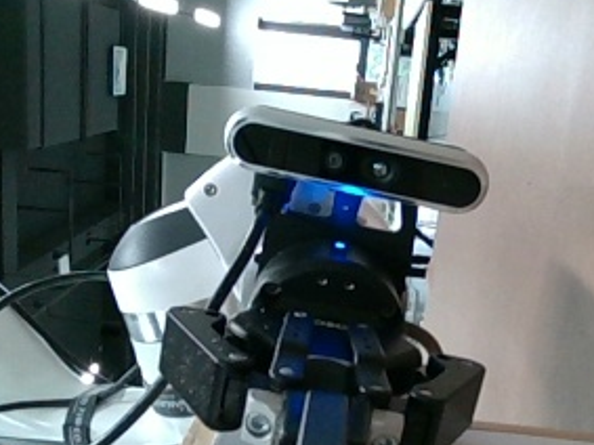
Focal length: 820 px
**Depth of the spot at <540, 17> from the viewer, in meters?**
around 0.70 metres

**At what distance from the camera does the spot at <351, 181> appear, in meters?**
around 0.32 metres

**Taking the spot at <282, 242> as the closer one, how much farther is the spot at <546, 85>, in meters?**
around 0.32 metres

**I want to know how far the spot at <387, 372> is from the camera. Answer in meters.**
around 0.28 metres

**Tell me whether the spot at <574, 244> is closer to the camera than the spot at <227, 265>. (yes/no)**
no

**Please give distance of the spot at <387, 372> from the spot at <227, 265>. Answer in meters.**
around 0.15 metres

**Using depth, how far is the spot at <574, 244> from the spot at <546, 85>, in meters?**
around 0.18 metres

